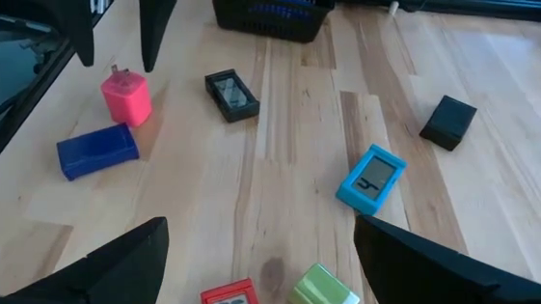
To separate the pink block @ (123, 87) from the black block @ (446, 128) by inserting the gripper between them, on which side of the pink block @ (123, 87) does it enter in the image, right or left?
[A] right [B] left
[A]
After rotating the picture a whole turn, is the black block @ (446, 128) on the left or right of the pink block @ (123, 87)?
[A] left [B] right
[B]
